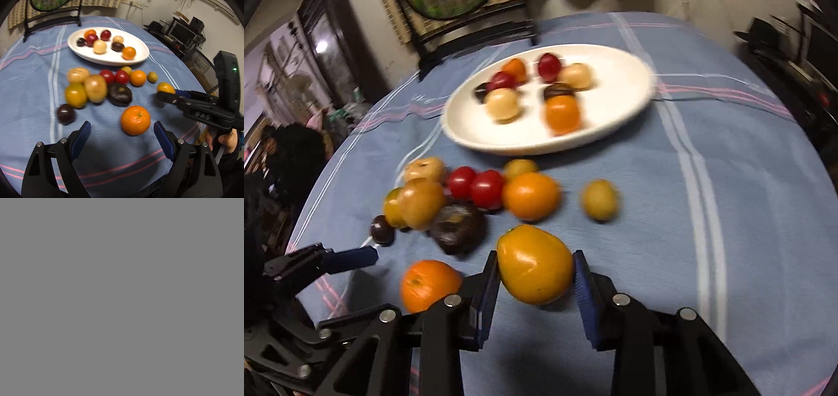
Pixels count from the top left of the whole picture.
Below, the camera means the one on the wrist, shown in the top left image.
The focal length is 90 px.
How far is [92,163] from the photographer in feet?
0.321

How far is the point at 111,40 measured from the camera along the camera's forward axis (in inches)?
11.72

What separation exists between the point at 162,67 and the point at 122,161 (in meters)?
0.283

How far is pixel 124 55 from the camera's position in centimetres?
22.8

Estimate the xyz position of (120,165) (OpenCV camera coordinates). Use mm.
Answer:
(-1, 95, 105)

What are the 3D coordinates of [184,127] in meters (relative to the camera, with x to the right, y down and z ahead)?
(0.141, 0.069, 0.169)

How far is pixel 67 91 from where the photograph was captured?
0.397ft

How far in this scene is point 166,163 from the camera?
0.115 metres

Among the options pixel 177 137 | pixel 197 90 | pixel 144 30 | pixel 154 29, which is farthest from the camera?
pixel 154 29

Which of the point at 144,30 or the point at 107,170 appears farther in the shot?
the point at 144,30

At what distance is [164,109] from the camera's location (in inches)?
7.38

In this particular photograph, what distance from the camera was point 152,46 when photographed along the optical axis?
1.196ft

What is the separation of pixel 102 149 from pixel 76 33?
1.094 feet

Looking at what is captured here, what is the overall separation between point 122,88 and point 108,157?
11.5 centimetres

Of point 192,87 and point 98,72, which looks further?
point 192,87

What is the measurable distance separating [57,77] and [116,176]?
0.202 m

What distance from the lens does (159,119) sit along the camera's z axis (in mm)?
170
